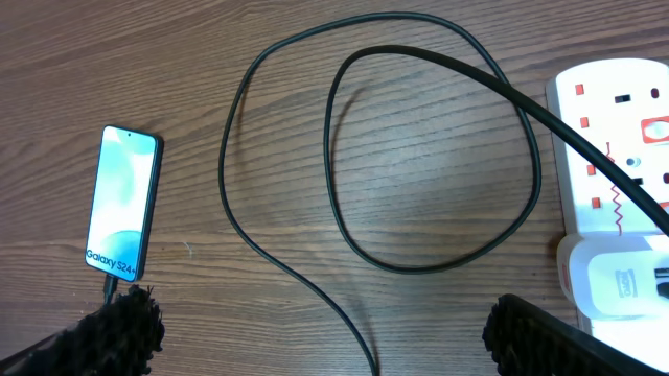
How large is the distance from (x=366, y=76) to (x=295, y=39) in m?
0.07

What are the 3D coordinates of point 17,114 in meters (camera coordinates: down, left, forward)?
(-0.086, 0.379, 0.405)

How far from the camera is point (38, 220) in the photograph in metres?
0.40

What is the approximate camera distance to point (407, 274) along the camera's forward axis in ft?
0.91

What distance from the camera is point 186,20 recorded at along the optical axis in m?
0.33

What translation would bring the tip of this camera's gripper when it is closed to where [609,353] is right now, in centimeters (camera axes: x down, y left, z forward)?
(-0.4, -5.2, -3.2)

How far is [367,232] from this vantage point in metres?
0.29

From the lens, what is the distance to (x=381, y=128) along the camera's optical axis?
0.933 feet

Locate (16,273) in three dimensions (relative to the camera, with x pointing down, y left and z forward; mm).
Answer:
(108, 390, 416)

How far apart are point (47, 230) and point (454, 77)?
473 millimetres

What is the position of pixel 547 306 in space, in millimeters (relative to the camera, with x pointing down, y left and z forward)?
(91, -163, 254)

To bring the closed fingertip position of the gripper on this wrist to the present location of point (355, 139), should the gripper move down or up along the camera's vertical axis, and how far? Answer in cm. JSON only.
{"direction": "up", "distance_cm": 7.5}

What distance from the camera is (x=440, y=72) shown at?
0.27 meters

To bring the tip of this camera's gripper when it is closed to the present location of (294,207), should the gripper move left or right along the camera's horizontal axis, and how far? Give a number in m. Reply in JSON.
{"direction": "left", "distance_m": 0.034}

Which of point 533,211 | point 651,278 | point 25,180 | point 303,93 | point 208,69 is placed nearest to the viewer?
point 651,278

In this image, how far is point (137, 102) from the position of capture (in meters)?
0.35

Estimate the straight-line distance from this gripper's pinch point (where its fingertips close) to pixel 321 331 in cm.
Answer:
23.2

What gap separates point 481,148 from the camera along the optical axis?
263mm

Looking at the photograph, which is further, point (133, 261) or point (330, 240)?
point (133, 261)

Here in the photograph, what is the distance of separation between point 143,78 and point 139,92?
0.01 metres

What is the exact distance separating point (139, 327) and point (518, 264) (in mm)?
260

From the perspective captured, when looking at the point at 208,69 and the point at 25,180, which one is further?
the point at 25,180

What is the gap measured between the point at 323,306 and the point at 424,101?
0.20 meters

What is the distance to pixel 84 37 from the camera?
0.37m

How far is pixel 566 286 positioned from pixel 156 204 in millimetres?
363

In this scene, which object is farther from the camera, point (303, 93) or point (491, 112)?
point (303, 93)

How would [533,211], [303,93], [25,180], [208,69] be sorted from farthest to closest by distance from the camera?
1. [25,180]
2. [208,69]
3. [303,93]
4. [533,211]
